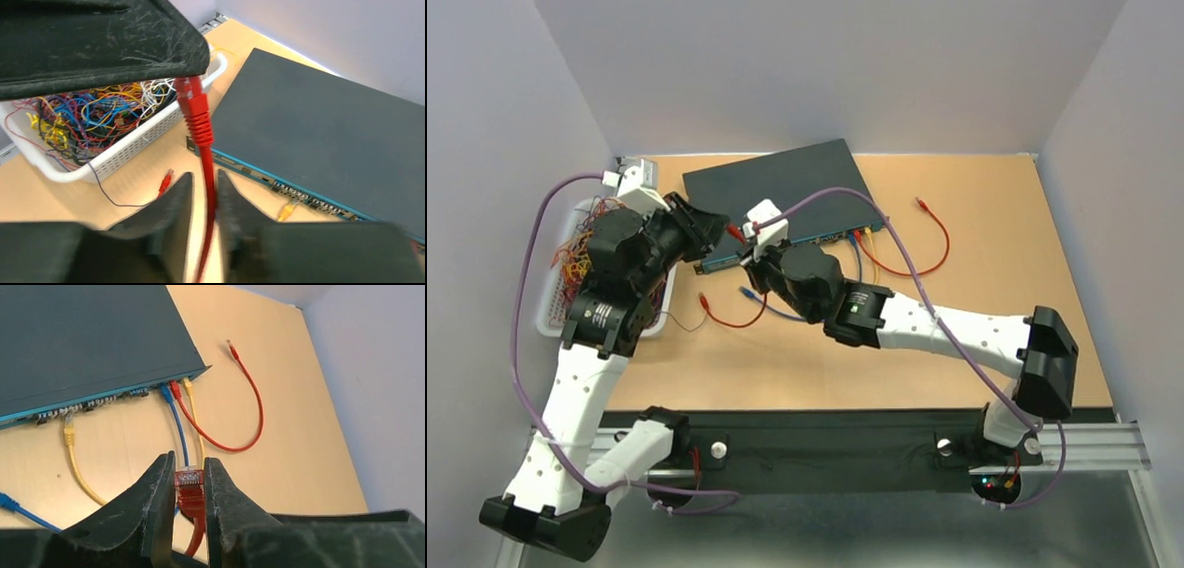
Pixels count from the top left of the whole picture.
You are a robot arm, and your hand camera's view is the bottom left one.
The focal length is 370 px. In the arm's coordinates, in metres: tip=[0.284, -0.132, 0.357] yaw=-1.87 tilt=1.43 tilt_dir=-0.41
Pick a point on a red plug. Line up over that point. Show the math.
Red plug: pixel (189, 480)
Where the gripper would land: (13, 561)
Offset right in the image ≈ 0.002 m
Offset up in the image ≈ -0.007 m, ignoring height (the point only appears above the landing spot because of the viewpoint)
Image right, in the arm's axes = (cos(yaw), sin(yaw)) = (cos(-1.87), sin(-1.87)) = (-0.295, -0.956)
Image up, in the arm's axes = (-sin(yaw), cos(yaw)) = (0.956, -0.295)
Move = offset right · image right + offset up · image up = 0.002 · (-0.295, -0.956) + (-0.007) · (0.956, -0.295) = (-0.007, 0.000) m
New position = tip + move = (0.284, -0.132) + (-0.007, 0.000) = (0.277, -0.132) m
Distance to move = √((-0.007)² + 0.000²) = 0.007 m
Already lined up (within 0.02 m)? 0.007 < 0.02, so yes
